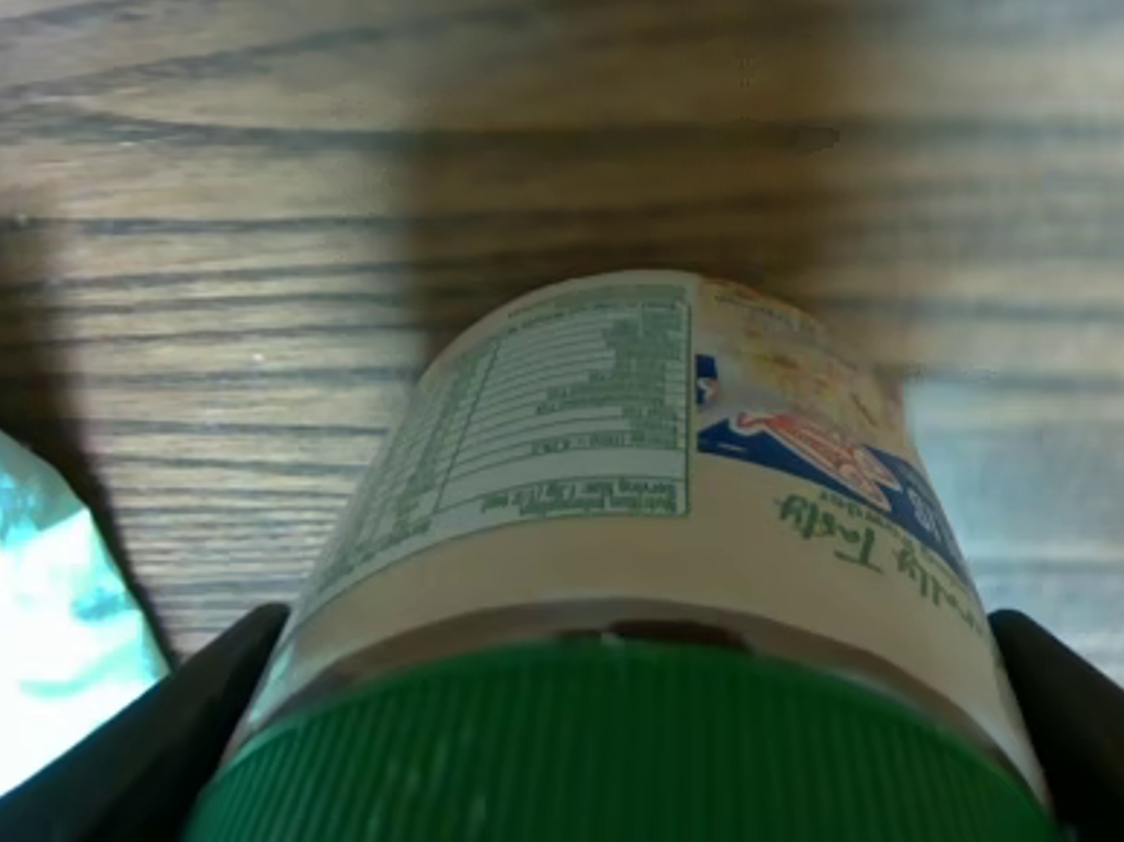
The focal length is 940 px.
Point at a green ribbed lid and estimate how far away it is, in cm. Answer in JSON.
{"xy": [564, 738], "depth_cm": 5.4}
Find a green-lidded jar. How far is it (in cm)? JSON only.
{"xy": [634, 640], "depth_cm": 6.0}
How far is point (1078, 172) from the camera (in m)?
0.107
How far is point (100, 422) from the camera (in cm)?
13.1
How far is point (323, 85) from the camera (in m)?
0.109
